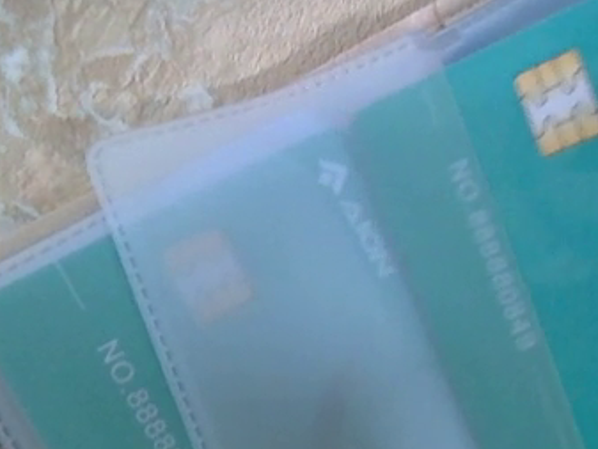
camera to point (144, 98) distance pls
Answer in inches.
4.2 in
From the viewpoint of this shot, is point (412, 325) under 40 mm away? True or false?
false
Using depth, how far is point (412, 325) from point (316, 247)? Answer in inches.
0.7 in
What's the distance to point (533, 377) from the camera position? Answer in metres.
0.093 m
